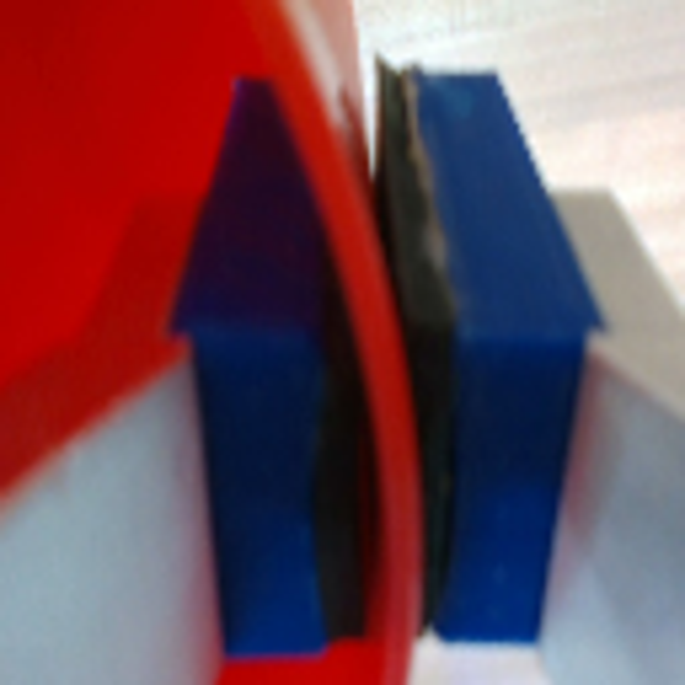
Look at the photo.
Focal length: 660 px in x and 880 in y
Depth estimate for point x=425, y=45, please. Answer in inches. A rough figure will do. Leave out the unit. 11
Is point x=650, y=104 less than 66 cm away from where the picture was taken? Yes.
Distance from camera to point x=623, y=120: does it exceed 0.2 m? Yes.
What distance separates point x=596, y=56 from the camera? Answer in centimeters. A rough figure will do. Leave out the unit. 28
